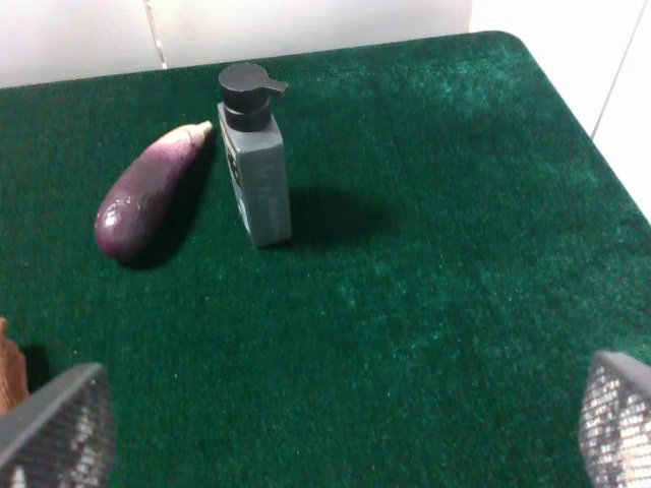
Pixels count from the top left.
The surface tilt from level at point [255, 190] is 88°.
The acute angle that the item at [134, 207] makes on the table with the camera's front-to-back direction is 19°.
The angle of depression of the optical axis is 50°.
